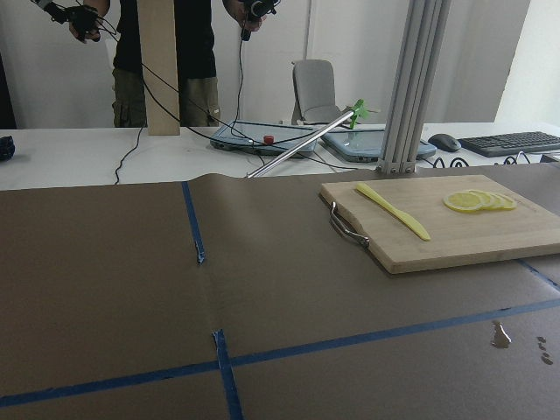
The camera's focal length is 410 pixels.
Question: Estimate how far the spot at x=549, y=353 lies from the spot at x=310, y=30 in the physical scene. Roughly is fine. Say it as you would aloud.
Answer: Ninety-six inches.

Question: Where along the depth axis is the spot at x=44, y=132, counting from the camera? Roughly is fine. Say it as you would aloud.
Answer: Forty-six inches.

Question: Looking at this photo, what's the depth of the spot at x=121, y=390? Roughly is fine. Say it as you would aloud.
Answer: Twelve inches.

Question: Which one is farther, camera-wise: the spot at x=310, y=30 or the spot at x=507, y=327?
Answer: The spot at x=310, y=30.

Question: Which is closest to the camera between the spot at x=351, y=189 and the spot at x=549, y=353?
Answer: The spot at x=549, y=353.

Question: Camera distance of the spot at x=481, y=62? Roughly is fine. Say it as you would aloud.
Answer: Ninety-four inches.

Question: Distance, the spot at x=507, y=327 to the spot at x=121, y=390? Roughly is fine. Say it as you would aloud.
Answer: Fourteen inches.

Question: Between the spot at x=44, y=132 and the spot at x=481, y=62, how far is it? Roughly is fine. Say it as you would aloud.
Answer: Ninety-one inches.

